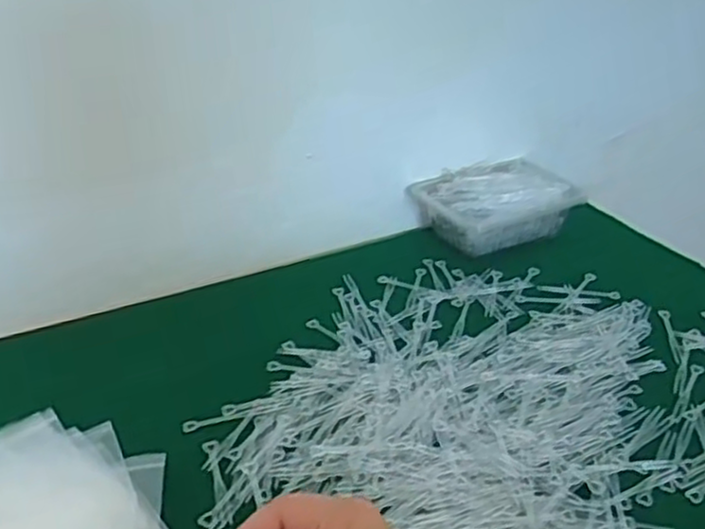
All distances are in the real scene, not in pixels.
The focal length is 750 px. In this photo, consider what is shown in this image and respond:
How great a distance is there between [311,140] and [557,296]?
1.018 ft

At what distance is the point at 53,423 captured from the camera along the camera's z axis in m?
0.580

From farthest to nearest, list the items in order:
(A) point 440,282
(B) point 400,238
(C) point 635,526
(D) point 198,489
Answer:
1. (B) point 400,238
2. (A) point 440,282
3. (D) point 198,489
4. (C) point 635,526

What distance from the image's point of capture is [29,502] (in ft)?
1.717

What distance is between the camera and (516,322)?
71.4 cm

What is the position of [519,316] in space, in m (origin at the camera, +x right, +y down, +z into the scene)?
(0.164, 0.051, 0.721)

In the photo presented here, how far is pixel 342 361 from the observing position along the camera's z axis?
0.667 metres

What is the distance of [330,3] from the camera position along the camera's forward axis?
81.5 cm

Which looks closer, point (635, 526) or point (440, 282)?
point (635, 526)

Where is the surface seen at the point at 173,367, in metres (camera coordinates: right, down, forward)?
(-0.154, 0.090, 0.666)

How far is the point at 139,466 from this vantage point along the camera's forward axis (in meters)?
0.560

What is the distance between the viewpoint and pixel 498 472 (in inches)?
21.16

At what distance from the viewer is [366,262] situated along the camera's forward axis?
81.5cm

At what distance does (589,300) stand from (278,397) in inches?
12.92

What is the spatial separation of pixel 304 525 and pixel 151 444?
257mm

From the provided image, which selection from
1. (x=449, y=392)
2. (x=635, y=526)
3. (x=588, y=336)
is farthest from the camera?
(x=588, y=336)

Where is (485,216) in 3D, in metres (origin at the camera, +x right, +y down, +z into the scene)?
(0.143, -0.052, 0.788)

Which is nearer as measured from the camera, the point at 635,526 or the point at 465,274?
the point at 635,526

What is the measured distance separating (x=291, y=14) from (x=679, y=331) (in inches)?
20.32

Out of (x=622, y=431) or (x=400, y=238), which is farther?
(x=400, y=238)

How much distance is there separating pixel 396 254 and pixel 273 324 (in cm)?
18.1

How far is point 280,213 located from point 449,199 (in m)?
0.186

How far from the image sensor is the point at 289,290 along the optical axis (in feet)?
2.522
